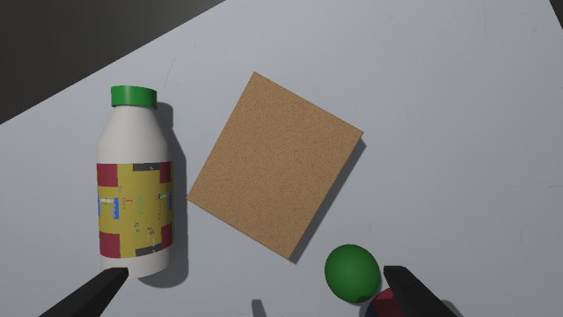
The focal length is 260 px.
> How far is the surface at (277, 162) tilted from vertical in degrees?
90
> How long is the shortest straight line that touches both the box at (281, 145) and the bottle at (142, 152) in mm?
11
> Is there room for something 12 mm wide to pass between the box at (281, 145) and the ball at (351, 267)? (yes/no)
yes
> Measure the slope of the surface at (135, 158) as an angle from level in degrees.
33
